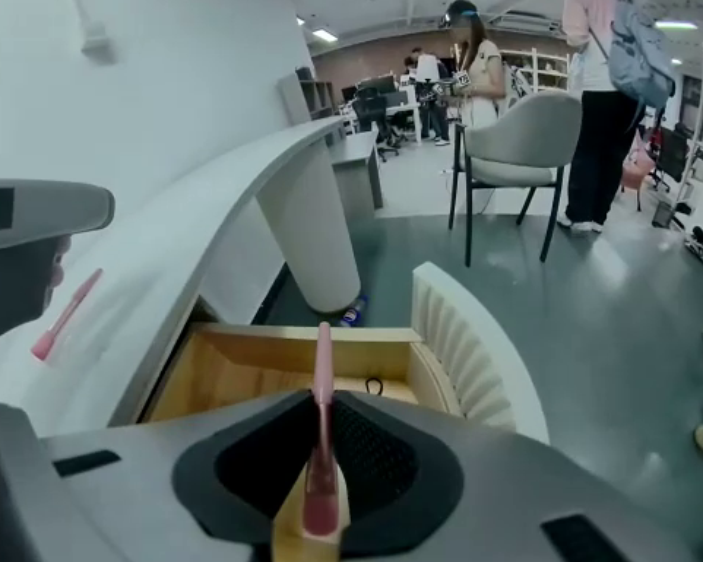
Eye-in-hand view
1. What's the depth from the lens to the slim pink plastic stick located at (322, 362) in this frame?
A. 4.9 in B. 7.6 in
A
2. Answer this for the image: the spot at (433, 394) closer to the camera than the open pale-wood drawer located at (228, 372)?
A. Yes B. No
A
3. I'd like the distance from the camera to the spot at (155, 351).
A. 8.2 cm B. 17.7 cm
A
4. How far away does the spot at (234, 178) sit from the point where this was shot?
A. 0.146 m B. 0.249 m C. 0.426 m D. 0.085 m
B
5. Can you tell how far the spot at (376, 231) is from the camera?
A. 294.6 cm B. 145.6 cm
B
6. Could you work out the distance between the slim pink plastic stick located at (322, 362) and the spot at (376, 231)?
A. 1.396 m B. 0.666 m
A
